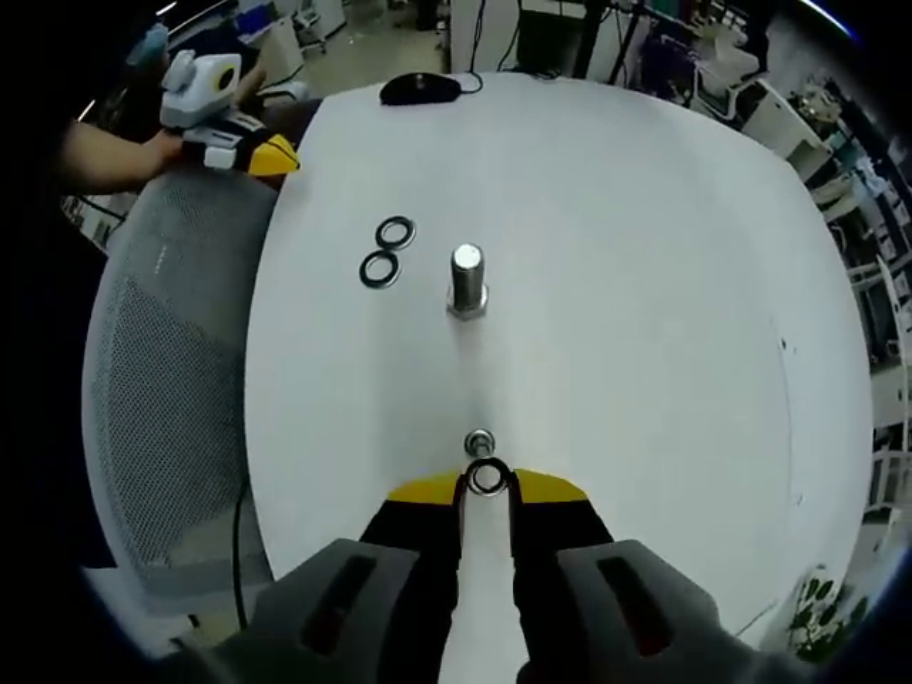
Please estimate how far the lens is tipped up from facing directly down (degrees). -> 16
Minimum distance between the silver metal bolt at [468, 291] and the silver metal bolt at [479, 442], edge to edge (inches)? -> 3.1
